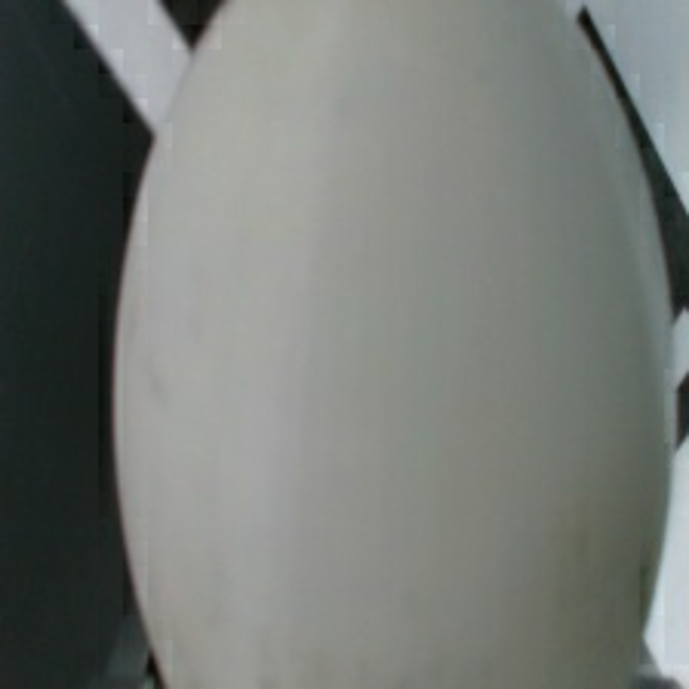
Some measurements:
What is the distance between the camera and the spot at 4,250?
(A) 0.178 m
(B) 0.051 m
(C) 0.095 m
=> (C)
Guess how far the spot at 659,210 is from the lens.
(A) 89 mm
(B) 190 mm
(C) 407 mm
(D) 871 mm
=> (A)
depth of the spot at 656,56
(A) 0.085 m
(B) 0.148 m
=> (A)
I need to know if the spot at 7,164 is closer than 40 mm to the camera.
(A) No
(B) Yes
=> (A)
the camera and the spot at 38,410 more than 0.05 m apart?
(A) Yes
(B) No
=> (A)
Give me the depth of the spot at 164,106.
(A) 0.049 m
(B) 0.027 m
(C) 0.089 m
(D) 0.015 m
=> (C)
